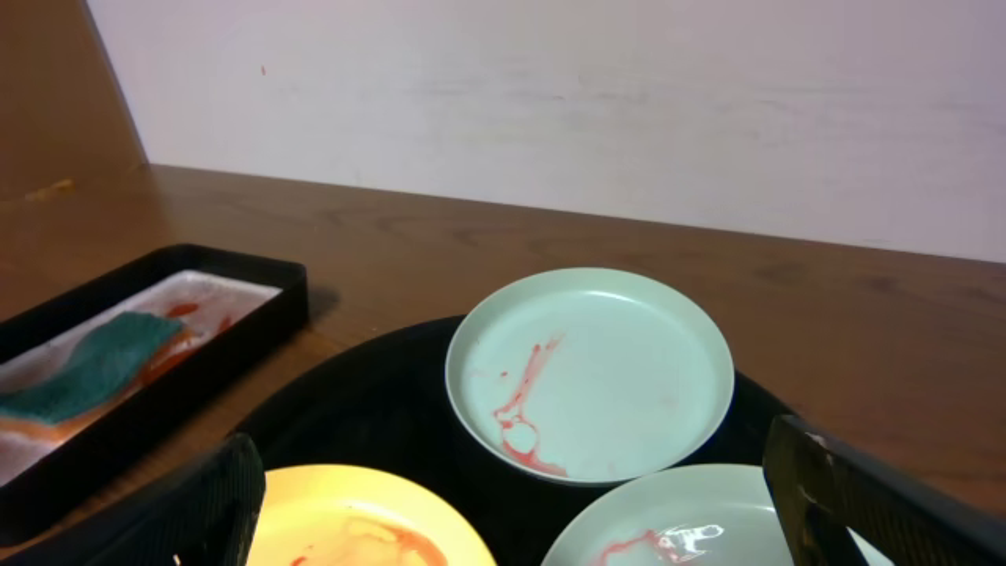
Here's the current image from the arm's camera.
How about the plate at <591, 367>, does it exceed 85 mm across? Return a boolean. True
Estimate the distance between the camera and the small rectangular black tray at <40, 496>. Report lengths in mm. 270
